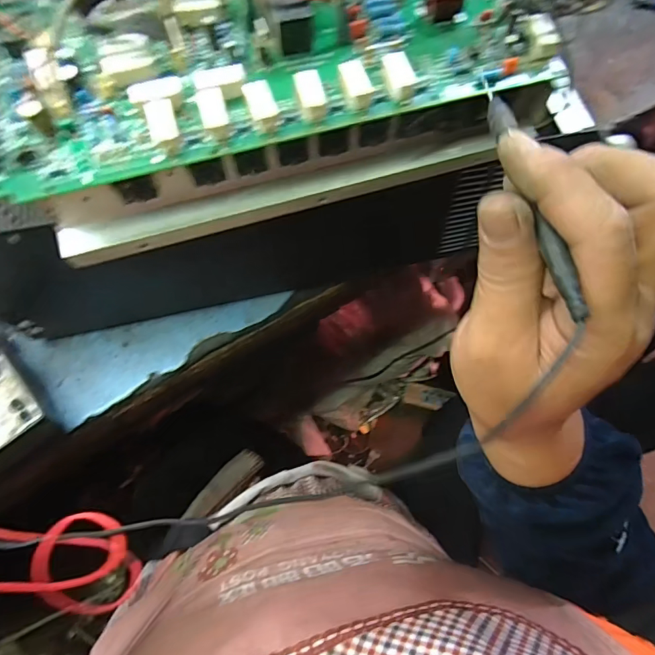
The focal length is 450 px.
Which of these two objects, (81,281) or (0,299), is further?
(81,281)

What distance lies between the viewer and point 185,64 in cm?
27.1

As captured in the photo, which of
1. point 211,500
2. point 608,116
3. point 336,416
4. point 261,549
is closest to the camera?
point 261,549

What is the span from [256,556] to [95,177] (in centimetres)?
26.3

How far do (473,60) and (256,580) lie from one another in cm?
34.2

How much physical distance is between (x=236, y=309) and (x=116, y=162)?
0.214 meters

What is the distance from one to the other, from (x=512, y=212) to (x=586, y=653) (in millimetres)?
223

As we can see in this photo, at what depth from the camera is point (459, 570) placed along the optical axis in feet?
0.910

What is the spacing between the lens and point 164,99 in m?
0.244

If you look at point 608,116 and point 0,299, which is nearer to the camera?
point 0,299

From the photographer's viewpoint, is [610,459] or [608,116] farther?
[608,116]

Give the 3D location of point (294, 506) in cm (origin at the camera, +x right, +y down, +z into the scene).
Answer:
(-2.7, 15.8, 38.6)

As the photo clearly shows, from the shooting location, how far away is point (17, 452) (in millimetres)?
386

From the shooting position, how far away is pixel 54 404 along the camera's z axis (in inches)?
16.46

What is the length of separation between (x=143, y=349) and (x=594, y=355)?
39.1 cm

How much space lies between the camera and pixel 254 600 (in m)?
0.247

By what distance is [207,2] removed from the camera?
0.888 feet

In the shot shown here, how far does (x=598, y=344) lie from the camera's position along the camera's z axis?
0.506ft

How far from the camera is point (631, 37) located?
1.952 feet

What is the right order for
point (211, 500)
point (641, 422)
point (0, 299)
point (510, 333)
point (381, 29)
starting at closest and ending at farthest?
1. point (510, 333)
2. point (381, 29)
3. point (0, 299)
4. point (211, 500)
5. point (641, 422)

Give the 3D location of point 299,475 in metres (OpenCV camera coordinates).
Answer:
(-0.030, 0.177, 0.521)

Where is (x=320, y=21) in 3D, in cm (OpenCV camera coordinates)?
(-0.1, -16.9, 27.5)

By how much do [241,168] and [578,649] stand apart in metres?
0.320
